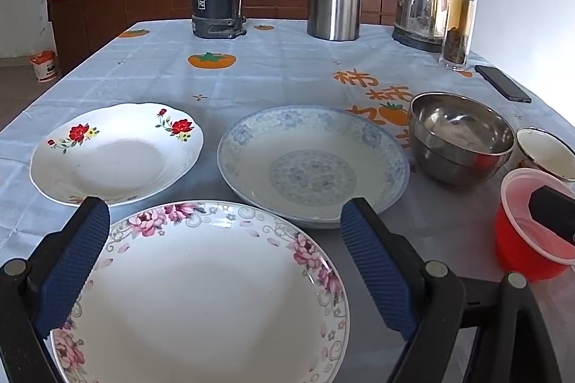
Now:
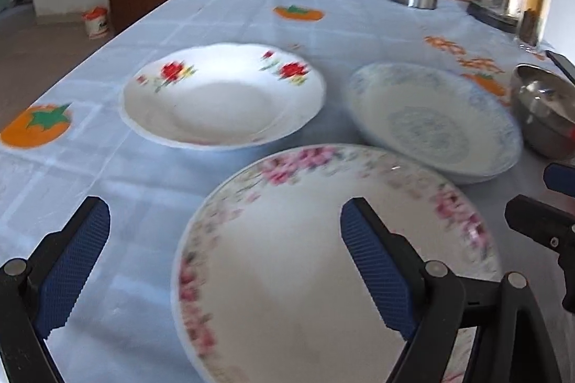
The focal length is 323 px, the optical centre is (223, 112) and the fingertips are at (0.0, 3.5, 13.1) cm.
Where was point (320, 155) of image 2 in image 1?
[182, 210]
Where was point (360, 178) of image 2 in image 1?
[223, 228]
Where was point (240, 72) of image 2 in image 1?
[137, 130]
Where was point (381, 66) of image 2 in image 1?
[269, 113]
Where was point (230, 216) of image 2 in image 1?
[101, 265]
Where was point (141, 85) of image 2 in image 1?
[50, 147]
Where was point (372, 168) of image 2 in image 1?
[232, 219]
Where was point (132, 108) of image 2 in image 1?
[39, 171]
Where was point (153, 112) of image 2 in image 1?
[57, 173]
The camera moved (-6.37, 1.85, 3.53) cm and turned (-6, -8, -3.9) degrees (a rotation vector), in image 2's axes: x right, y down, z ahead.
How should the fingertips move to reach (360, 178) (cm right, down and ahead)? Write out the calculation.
Same point in image 1: (223, 228)
Lens distortion: too large to triangulate
Estimated depth: about 19.4 cm
Right of the camera: about 8.9 cm
Down from the camera: about 4.3 cm
Offset = (right, down, depth) - fingertips = (8.9, 4.3, 19.4) - (0.0, 3.5, 13.1) = (8.9, 0.8, 6.3) cm
Would the fingertips close on that exact spot? no
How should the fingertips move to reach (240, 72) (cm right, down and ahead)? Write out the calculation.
Same point in image 1: (137, 130)
Lens distortion: small
Corrected for the turn = (137, 130) rotated by (6, 8, 3.9) degrees = (184, 92)
Shift in x = 184 - 240 = -56 px
Pixels from centre = 184 - 223 = -39 px
Depth = (focal length * move right - pixels from centre * move ahead) / shift = (323 * (-6.37) - (-39) * 3.53) / (-56) = (-2057.51 - (-137.67)) / (-56) = -1919.84 / (-56) = 34.3 cm
Right of the camera = (x - centre x) * depth / focal length = (240 - 223) * 34.3 / 323 = 1.8 cm
Down from the camera = (y - centre y) * depth / focal length = (72 - 112) * 34.3 / 323 = -4.2 cm
Offset = (right, down, depth) - fingertips = (1.8, -4.2, 34.3) - (0.0, 3.5, 13.1) = (1.8, -7.7, 21.2) cm
Would the fingertips close on that exact spot? no
